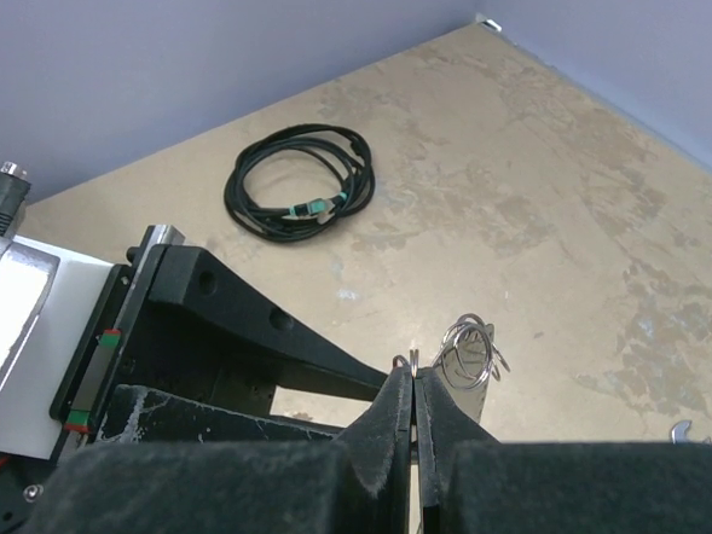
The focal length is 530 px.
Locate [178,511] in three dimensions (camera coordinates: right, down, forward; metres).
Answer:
(-0.011, 0.015, 0.033)

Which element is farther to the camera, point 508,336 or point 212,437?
point 508,336

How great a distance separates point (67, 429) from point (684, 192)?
650 millimetres

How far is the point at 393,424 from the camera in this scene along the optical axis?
9.8 centimetres

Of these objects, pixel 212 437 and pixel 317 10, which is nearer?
pixel 212 437

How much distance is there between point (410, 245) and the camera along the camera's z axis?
1.862 feet

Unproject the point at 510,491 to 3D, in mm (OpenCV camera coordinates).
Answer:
(10, 14, 32)

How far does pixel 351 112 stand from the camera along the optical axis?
0.712 m

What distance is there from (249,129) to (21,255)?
608mm

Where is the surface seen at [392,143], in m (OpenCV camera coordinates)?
(0.047, -0.158, 0.670)

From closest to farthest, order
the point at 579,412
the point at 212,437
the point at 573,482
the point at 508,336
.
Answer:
the point at 573,482, the point at 212,437, the point at 579,412, the point at 508,336

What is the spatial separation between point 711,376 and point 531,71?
49.7 cm

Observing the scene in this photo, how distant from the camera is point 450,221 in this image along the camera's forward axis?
582mm

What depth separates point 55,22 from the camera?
569 millimetres

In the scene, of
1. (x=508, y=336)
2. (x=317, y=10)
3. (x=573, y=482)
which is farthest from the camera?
(x=317, y=10)

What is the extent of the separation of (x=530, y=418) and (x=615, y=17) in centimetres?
54.0

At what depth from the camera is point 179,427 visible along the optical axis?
0.159 metres

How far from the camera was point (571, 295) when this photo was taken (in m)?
0.510

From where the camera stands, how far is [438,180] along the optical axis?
2.045 feet

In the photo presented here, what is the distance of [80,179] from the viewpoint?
2.263 feet

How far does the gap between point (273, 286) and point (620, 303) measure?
0.352 metres

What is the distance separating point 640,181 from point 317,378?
55.5 centimetres
